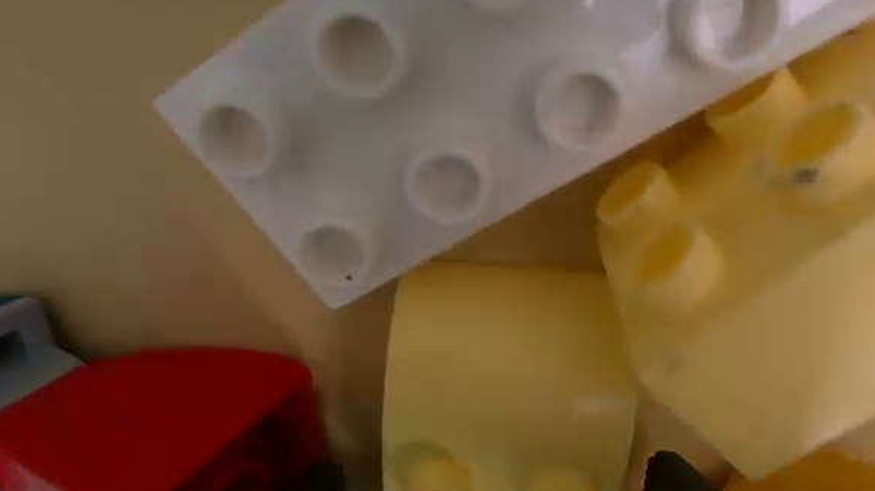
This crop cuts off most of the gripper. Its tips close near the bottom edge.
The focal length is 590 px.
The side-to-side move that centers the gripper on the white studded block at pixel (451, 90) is 0.005 m left.
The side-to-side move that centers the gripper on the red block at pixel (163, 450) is 0.043 m left.
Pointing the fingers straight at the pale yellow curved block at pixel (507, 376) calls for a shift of 0.001 m right and 0.028 m up.
